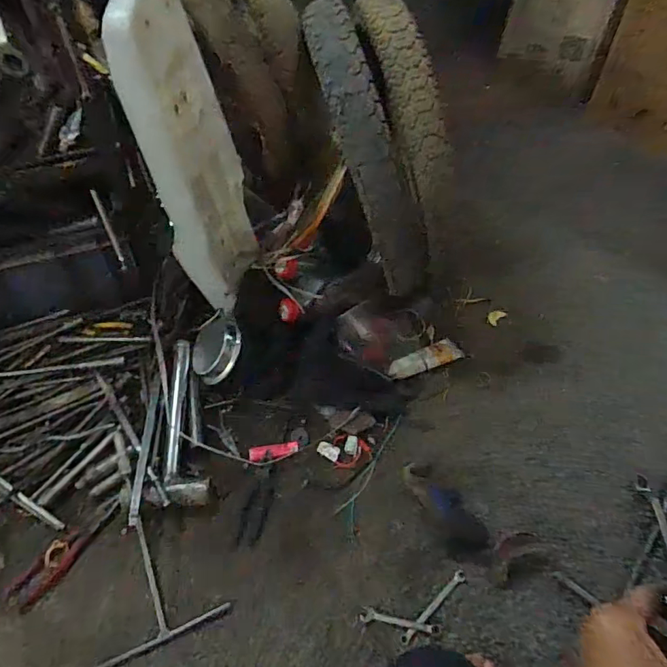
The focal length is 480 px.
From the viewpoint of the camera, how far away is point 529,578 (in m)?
0.739

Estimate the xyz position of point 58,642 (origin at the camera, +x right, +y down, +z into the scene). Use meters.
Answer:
(-0.398, 0.447, 0.711)

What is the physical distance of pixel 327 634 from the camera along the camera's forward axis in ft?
2.421

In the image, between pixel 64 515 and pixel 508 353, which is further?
pixel 508 353

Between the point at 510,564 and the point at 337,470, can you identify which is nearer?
the point at 510,564

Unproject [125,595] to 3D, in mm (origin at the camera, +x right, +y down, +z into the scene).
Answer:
(-312, 394, 736)

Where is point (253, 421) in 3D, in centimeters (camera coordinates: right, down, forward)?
(-15.5, 16.9, 93.4)

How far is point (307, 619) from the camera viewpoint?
0.748 m

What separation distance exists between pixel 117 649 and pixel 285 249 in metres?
0.698

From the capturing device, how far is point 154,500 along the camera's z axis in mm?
786

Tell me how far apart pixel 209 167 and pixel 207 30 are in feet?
0.985

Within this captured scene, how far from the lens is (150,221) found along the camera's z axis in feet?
3.080

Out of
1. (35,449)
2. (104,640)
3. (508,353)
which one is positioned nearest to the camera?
(104,640)

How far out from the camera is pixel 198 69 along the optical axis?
777 mm

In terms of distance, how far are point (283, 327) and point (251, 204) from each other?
0.987ft

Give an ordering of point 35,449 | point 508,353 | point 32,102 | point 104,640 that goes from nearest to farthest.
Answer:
point 104,640 < point 32,102 < point 35,449 < point 508,353

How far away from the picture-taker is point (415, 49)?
73.5 cm

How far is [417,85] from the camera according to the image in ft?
2.403

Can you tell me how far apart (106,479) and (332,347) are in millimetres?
460

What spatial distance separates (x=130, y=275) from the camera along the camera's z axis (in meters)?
0.969

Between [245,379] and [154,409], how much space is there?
174mm

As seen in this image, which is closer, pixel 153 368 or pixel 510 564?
pixel 510 564

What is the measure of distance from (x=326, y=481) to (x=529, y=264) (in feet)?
1.856
